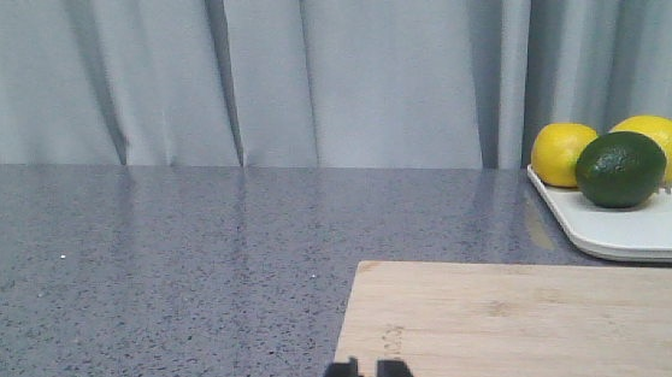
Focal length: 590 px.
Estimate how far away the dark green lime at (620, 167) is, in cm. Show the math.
True span ≈ 6.5 cm
Endpoints: (620, 131), (620, 207)
Span in pixels = 207 - 131 = 76 px
Depth = focal length * true span / span in pixels = 590 * 6.5 / 76 = 50.5 cm
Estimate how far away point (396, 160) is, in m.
0.691
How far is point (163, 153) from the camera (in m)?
0.698
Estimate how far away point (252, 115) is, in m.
0.672
